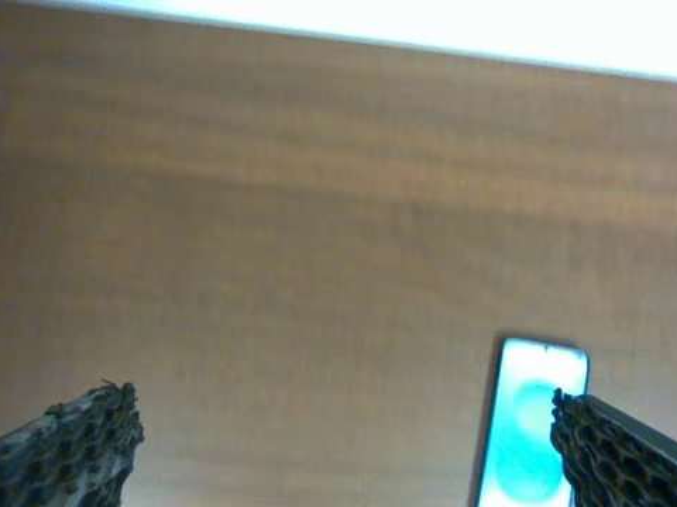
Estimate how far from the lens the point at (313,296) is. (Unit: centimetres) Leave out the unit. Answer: 40.0
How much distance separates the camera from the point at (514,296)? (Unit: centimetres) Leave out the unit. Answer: 39.7
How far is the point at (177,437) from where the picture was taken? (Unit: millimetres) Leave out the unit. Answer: 387
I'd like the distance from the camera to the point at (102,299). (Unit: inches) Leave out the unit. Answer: 15.9
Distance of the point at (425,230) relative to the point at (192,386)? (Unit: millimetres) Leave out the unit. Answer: 241
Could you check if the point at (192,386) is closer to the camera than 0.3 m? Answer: no
